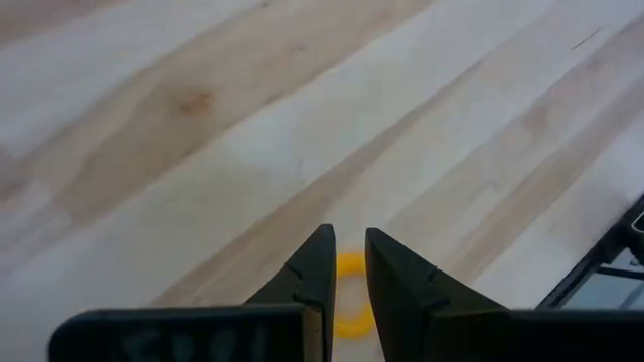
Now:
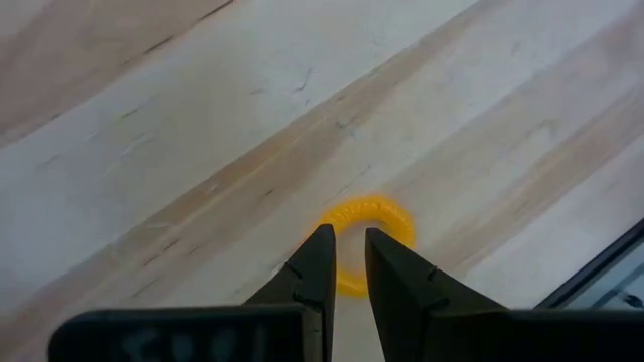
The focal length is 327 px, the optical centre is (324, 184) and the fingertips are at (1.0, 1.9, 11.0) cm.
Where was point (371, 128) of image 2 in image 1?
[351, 199]
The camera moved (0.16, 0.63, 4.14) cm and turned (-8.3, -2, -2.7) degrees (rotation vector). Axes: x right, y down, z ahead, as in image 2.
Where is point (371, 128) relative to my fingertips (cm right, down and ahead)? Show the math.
Same point in image 1: (351, 199)
Lens distortion: small
Without the rotation = (351, 199) rotated by (8.3, 2, 2.7) degrees = (363, 153)
Parallax in y = 153 - 128 = 25 px
Pixels from centre = 153 - 184 = -31 px
Depth = (focal length × move down - pixels from centre × move ahead) / parallax = (327 × 0.63 - (-31) × 4.14) / 25 = (206.01 - (-128.34)) / 25 = 334.35 / 25 = 13.4 cm
Right of the camera = (x - centre x) × depth / focal length = (371 - 324) × 13.4 / 327 = 1.9 cm
Down from the camera = (y - centre y) × depth / focal length = (128 - 184) × 13.4 / 327 = -2.3 cm
From the fingertips = (right, down, depth) - fingertips = (1.9, -2.3, 13.4) - (1.0, 1.9, 11.0) = (0.9, -4.2, 2.4) cm
Would closing now pinch that exact spot? no
